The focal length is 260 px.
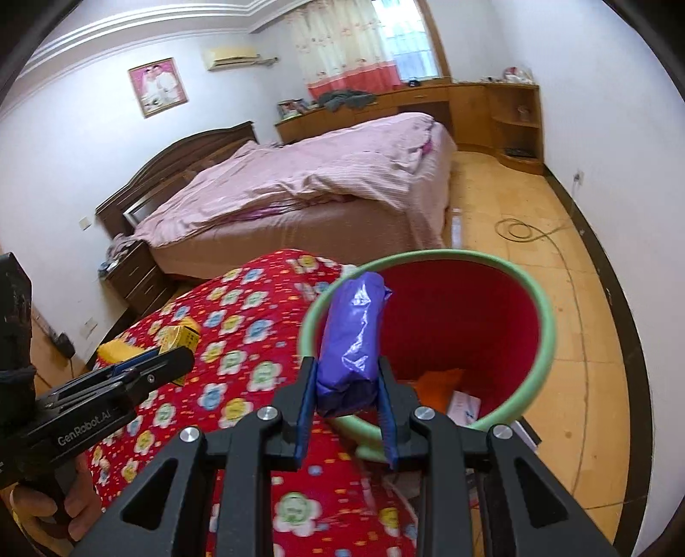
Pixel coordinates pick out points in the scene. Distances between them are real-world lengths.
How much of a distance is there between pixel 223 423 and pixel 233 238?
3.260ft

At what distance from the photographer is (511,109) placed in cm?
151.6

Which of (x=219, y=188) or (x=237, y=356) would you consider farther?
(x=219, y=188)

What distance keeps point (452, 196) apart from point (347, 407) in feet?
6.138

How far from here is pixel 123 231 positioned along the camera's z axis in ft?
5.093

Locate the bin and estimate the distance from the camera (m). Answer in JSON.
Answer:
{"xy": [544, 317], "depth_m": 0.175}

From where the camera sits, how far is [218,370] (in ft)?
0.940

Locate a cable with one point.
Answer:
[527, 232]

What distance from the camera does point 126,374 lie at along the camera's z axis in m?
0.095

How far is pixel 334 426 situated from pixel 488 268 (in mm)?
235

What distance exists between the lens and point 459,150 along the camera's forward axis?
7.721 ft

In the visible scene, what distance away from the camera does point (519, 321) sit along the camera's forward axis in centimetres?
23.6

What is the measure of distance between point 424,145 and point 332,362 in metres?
1.320

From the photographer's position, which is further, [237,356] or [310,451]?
[237,356]

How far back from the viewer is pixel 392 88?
234.2 centimetres

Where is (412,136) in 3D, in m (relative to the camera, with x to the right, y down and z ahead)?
(0.363, -0.853, 1.165)

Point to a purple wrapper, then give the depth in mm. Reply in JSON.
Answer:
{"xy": [353, 332], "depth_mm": 111}

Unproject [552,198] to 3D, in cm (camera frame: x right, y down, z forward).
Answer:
(146.3, -69.9, 131.0)

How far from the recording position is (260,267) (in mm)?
443

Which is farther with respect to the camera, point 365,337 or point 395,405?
point 365,337
